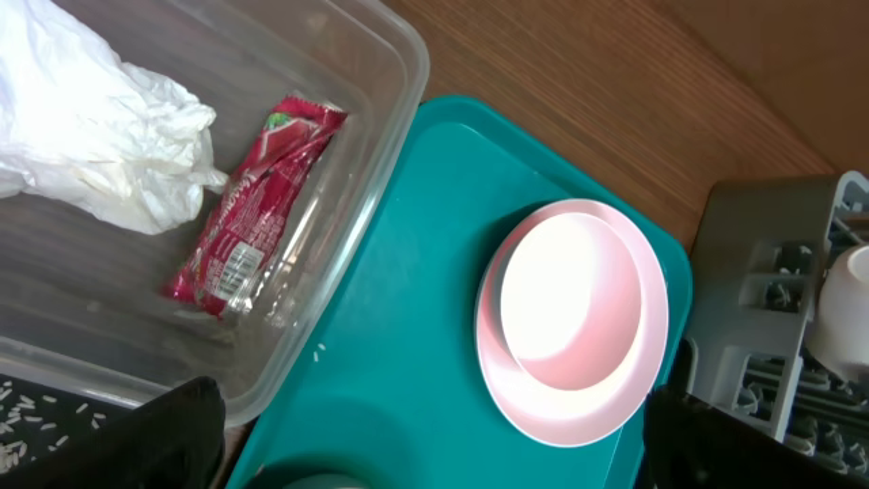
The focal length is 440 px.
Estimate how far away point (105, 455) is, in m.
0.062
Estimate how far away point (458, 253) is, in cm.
31.8
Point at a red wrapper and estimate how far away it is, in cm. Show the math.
Location: (251, 204)
Edge pixels: (203, 308), (320, 105)
Span in pixels = √((320 − 203)² + (308 − 105)²) = 234 px
True span ≈ 13.3 cm
Depth = focal length × true span ÷ span in pixels = 440 × 13.3 ÷ 234 = 25.0 cm
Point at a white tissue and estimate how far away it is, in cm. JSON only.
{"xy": [95, 136], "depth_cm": 20.3}
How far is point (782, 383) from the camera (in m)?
0.315
